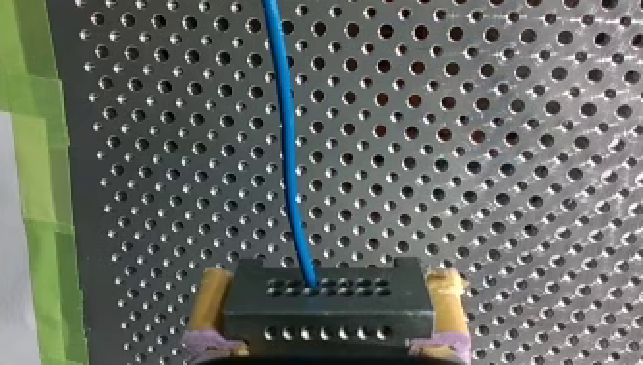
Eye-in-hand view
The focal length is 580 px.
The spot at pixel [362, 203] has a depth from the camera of 0.391 m.
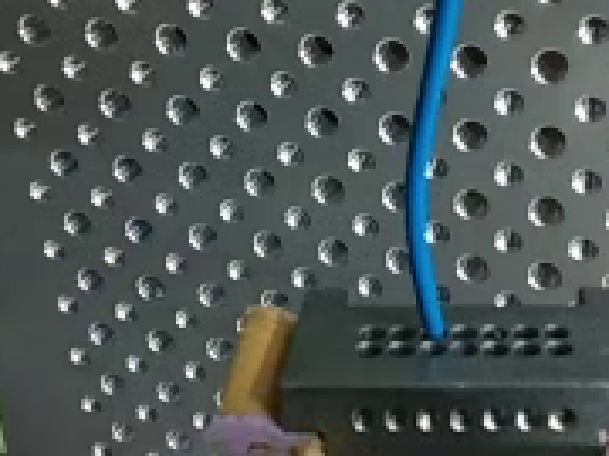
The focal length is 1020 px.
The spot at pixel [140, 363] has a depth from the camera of 0.341 m.
